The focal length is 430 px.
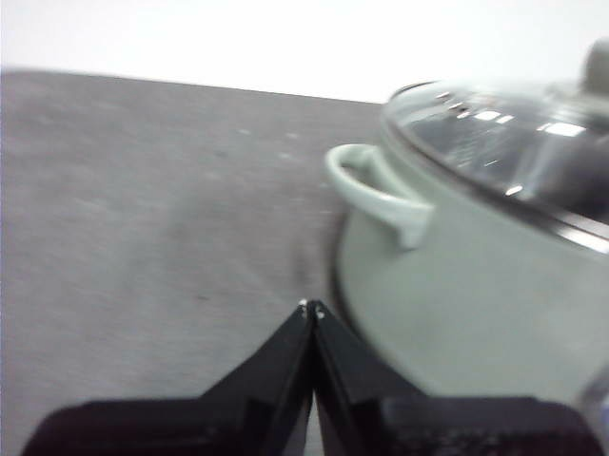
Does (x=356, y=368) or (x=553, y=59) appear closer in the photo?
(x=356, y=368)

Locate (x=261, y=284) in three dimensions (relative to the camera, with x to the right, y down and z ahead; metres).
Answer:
(-0.037, 0.042, 0.321)

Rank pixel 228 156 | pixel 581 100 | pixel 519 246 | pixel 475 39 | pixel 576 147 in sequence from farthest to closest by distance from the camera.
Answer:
pixel 475 39
pixel 228 156
pixel 576 147
pixel 581 100
pixel 519 246

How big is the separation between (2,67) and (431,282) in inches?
28.35

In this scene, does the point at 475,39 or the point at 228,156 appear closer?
the point at 228,156

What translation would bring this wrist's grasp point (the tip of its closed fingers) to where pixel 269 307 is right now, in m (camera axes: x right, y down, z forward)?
(-0.029, 0.028, 0.169)

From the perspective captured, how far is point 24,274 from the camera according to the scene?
292 millimetres

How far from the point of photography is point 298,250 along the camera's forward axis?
36.4 centimetres

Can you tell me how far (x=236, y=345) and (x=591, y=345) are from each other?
0.616 feet

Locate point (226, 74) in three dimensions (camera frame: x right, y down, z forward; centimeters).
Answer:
(-14.0, -25.6, 71.9)

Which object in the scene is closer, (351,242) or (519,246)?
(519,246)

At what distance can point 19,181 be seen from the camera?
15.20 inches

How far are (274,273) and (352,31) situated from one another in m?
0.531

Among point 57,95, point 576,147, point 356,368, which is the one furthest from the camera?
point 57,95

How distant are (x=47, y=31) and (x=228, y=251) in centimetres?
53.8

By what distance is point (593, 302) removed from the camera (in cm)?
16.8

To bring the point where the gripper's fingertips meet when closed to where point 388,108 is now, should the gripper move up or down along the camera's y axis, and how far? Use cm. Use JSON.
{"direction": "up", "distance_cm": 9.9}

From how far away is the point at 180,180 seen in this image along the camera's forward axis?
433mm

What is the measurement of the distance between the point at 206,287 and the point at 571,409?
10.82 inches

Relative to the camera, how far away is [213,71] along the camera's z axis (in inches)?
28.09

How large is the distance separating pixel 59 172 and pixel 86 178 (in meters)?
0.026

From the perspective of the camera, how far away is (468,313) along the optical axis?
20.3cm

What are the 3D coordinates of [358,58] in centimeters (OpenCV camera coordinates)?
(8.0, -29.1, 74.0)

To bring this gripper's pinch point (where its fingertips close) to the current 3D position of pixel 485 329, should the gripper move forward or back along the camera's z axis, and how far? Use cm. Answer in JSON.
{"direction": "forward", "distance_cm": 6.8}

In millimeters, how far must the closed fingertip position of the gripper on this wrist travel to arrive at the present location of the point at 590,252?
109

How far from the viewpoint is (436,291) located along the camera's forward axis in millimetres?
214

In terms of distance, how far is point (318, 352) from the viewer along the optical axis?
10.5cm
